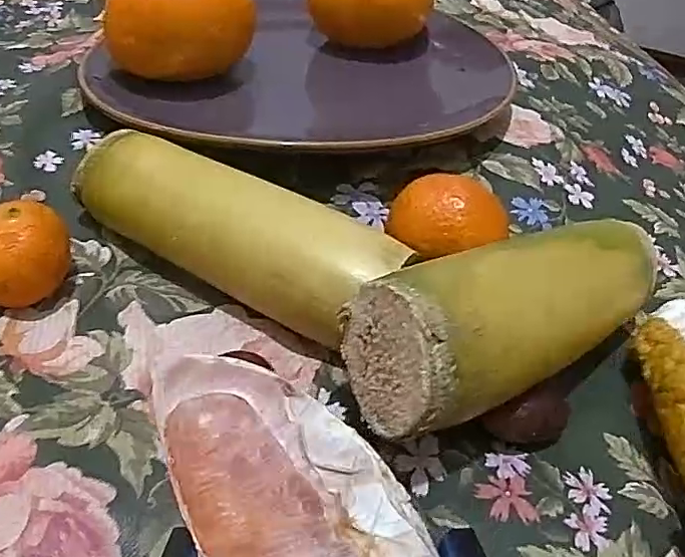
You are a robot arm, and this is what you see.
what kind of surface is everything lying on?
a dark green floral cloth

Looking at this photo, what's the depth of the purple plate near (296,92)?
Approximately 27 cm.

Find the depth of pixel (364,300).
Approximately 13 cm.

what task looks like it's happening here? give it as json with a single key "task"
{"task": "picking up or sorting pieces of fruit on a table"}

Which one's nearer, pixel (471,135) or pixel (485,329)?
Pixel (485,329).

What's the distance from my viewpoint to pixel (255,168)?
Approximately 22 cm.

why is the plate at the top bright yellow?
it isn't, the plate is purple

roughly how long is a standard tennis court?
a standard tennis court is about 24 metres long.

